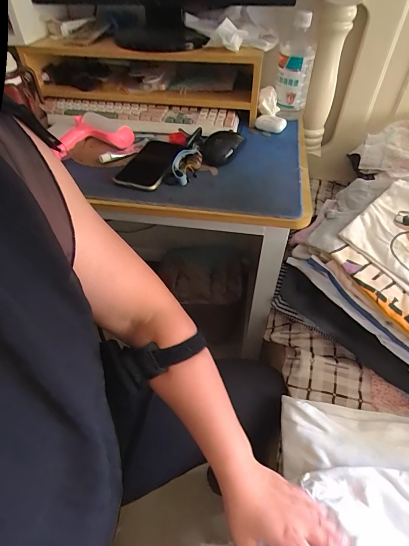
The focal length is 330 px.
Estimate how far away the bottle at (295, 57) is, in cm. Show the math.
Edges: (303, 10), (288, 116)
Physical span ≈ 19.9 cm
Span in the image = sqrt((303 - 288)^2 + (116 - 10)^2) = 107 px
Depth = focal length * physical span / span in the image = 330 * 19.9 / 107 = 61.4 cm
